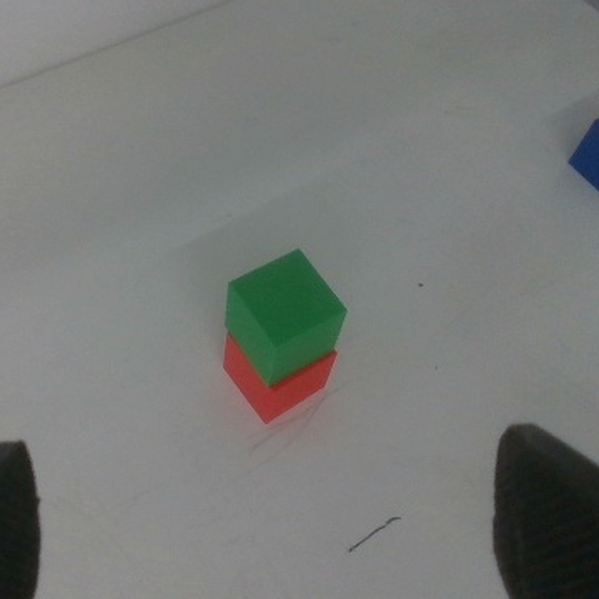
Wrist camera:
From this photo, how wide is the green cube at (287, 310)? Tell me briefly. The green cube at (287, 310) has a width of 6.4 centimeters.
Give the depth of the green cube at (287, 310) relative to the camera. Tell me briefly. In camera coordinates, the green cube at (287, 310) has a depth of 41.7 centimeters.
